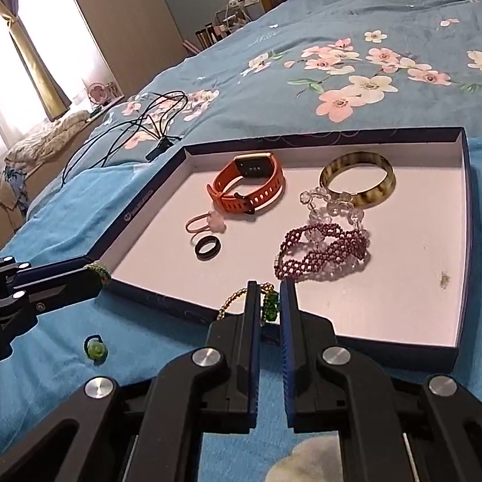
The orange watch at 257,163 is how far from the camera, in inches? 12.6 inches
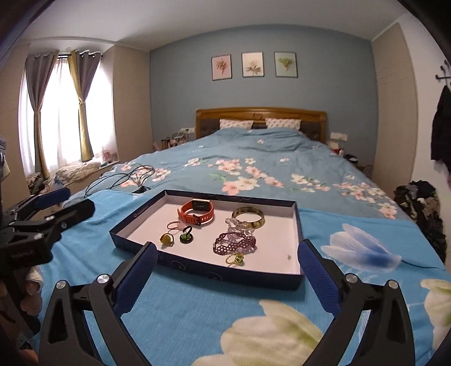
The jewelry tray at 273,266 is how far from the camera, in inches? 8.5 inches
